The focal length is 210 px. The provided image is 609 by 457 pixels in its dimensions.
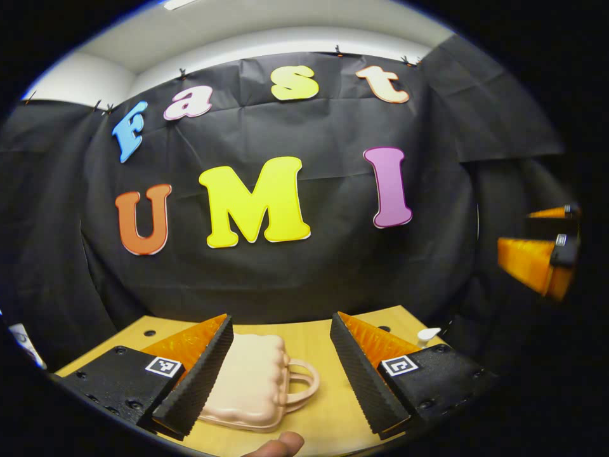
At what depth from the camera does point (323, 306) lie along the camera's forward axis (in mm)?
632

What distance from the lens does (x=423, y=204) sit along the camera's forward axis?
2.075ft

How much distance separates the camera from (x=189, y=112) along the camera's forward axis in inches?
22.56

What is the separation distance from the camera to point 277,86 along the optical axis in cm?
58.5

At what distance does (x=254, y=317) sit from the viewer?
24.23 inches

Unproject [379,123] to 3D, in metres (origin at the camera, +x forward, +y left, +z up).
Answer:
(0.602, -0.278, 0.424)

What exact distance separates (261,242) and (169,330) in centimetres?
52.1

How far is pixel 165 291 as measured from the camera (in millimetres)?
586

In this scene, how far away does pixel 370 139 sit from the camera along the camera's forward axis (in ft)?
1.994

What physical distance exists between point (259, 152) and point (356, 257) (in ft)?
1.613

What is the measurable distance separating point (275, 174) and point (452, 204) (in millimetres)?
674

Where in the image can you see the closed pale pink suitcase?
(248, 381)

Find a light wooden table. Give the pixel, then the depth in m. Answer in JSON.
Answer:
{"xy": [319, 342], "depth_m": 0.503}

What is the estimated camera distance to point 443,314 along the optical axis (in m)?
0.666

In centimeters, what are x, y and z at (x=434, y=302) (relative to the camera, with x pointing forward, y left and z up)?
(66.3, -54.8, -33.8)

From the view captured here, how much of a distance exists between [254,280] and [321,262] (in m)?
0.221
